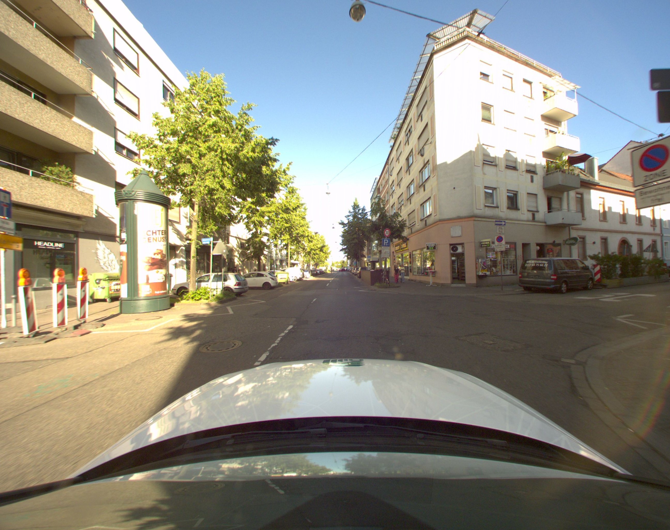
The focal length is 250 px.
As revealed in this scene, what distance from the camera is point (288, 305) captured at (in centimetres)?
1094

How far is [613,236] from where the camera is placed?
23.4 meters

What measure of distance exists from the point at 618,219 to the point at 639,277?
11123mm

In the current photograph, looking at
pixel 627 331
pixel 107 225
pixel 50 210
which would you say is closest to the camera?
pixel 627 331

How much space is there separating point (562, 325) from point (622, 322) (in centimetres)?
174

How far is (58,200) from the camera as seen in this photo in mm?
10292

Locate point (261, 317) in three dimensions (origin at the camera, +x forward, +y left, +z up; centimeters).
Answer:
(823, 257, -174)

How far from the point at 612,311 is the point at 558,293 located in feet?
21.0

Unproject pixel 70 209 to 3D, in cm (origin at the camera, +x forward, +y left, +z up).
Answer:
(1081, 1160, 230)

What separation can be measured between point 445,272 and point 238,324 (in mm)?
13994

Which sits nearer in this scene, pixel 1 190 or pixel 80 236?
pixel 1 190

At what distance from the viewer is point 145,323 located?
7608 mm

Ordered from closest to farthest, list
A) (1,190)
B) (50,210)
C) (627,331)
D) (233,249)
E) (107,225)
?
1. (627,331)
2. (1,190)
3. (50,210)
4. (107,225)
5. (233,249)

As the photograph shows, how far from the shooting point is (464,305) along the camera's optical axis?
9.78 metres

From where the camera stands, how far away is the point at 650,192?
379 centimetres

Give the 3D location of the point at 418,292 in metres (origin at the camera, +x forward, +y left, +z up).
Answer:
(15.21, -4.78, -1.75)

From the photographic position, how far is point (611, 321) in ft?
22.2

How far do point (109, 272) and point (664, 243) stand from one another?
50629mm

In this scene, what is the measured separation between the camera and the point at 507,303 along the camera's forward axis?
1013 cm

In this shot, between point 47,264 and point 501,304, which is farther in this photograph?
point 47,264

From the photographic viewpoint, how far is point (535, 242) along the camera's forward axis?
18596mm

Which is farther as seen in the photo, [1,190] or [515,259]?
[515,259]

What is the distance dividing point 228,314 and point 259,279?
11225 millimetres
